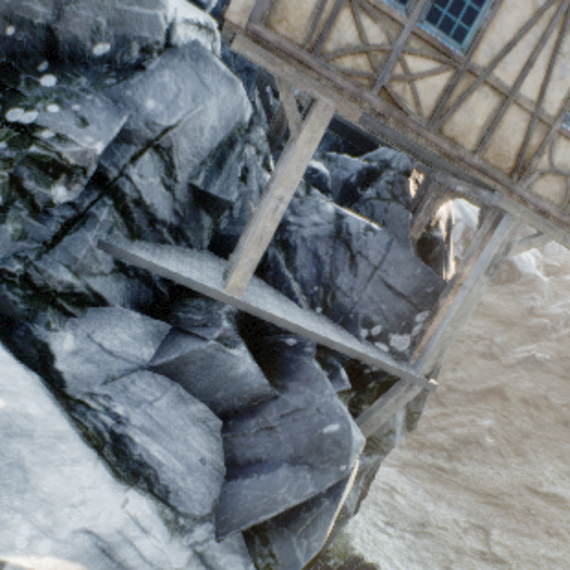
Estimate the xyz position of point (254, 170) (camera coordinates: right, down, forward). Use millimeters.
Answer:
(-457, -1897, 10227)

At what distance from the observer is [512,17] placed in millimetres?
7405

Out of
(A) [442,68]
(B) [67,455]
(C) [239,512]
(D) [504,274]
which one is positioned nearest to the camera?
(B) [67,455]

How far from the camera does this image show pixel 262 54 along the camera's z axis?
738 centimetres

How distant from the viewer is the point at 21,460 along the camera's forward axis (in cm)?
585

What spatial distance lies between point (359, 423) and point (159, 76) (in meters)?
5.77

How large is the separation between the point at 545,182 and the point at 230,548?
682cm

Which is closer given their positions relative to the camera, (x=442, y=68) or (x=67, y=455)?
(x=67, y=455)

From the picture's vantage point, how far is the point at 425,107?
25.0 ft

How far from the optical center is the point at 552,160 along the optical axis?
8.03 m

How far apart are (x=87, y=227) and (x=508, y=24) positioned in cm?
584

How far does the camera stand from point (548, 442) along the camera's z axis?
78.5ft

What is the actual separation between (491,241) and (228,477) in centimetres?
520

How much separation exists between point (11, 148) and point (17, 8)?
54.4 inches

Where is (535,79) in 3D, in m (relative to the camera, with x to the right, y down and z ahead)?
(3.33, -2.67, 7.67)

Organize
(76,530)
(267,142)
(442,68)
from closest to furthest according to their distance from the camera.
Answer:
(76,530), (442,68), (267,142)

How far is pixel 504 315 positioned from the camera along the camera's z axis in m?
31.8

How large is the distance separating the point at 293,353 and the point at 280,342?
288 millimetres

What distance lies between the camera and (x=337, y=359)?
9.04 metres

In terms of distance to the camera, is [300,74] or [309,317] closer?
[300,74]

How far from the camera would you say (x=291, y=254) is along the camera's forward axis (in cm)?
1001

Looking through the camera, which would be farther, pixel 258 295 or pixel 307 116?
pixel 258 295

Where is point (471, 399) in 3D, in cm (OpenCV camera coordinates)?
(853, 527, 2564)
